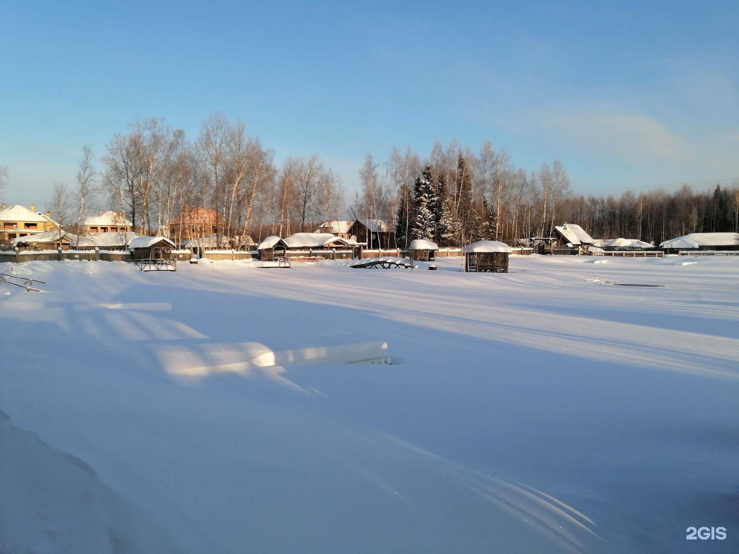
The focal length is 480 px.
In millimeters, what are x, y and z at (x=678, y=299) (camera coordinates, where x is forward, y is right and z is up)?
(17047, 11044, -816)

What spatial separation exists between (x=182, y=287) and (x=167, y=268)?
1288 cm

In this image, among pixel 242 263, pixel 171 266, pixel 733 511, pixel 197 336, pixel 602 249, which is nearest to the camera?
pixel 733 511

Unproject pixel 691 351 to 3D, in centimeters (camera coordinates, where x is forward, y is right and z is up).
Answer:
(823, 556, -128)

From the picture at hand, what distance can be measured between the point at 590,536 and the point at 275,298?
43.6 ft

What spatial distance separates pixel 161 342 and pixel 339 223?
65.5 metres

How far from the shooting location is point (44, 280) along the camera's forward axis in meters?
20.9

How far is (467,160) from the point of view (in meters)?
56.8

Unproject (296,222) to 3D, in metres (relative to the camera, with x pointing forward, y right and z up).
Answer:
(63.53, -9.73, 7.21)

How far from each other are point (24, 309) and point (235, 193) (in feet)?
109

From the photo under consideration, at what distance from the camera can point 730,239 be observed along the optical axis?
57844 mm

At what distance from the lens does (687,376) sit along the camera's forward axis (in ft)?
21.5

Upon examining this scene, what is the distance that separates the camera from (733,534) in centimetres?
301

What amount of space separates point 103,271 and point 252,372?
974 inches

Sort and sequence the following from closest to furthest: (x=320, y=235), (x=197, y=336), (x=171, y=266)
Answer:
1. (x=197, y=336)
2. (x=171, y=266)
3. (x=320, y=235)

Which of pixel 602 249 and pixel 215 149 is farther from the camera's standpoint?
pixel 602 249

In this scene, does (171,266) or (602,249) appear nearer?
(171,266)

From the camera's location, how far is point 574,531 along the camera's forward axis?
118 inches

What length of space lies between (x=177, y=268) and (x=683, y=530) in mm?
32698

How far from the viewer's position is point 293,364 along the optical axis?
6.93 metres

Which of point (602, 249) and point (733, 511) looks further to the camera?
point (602, 249)

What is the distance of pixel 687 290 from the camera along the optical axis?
20.7 m

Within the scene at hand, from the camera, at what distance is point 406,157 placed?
52.6m
